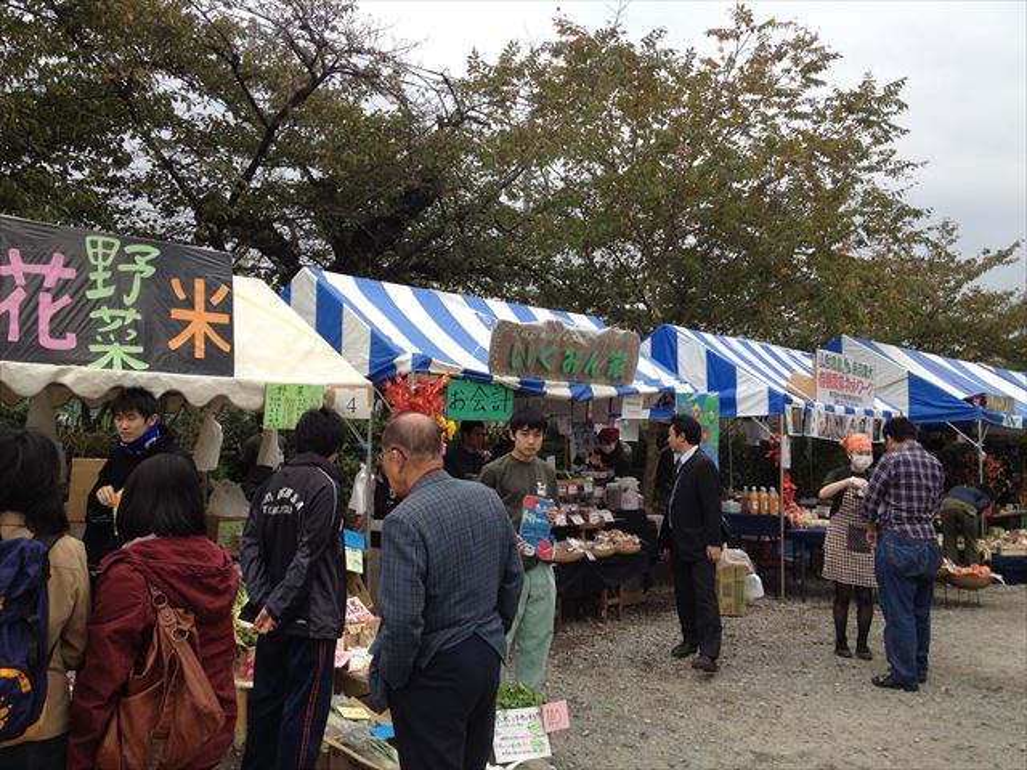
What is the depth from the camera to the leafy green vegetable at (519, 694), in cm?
426.6
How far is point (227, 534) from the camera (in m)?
6.12
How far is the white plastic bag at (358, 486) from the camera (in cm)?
602.3
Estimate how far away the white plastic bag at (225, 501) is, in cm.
639.8
